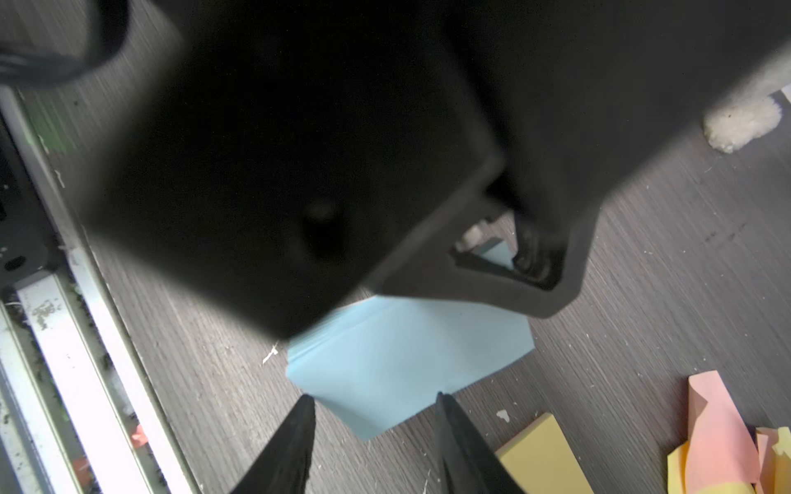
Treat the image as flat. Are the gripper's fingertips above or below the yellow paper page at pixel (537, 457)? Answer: Above.
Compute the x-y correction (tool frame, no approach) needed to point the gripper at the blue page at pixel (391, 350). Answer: Right by 3 millimetres and up by 20 millimetres.
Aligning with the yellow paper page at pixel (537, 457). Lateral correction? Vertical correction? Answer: Right by 109 millimetres and down by 121 millimetres.
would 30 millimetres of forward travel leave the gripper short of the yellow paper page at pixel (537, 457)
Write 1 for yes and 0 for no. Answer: 1
